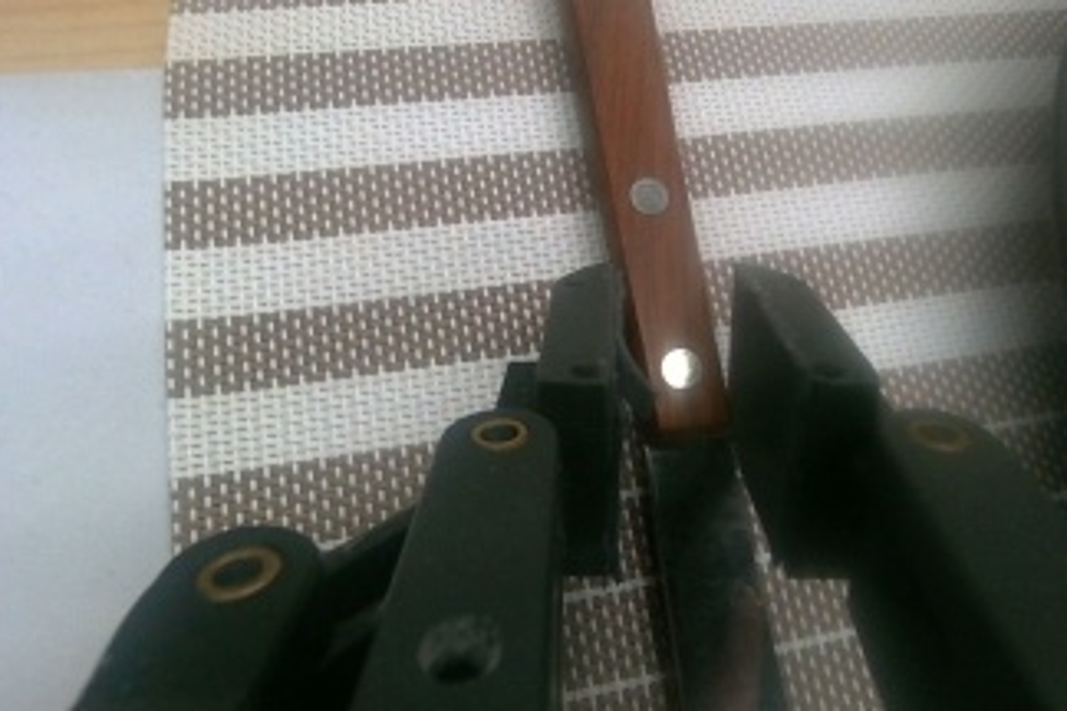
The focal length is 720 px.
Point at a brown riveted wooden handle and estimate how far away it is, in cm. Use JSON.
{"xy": [666, 241], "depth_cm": 10.0}
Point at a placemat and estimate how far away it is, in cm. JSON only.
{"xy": [383, 215], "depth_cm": 11.3}
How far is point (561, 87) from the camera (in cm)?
12.4
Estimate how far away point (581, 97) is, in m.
0.12
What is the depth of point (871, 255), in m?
0.12
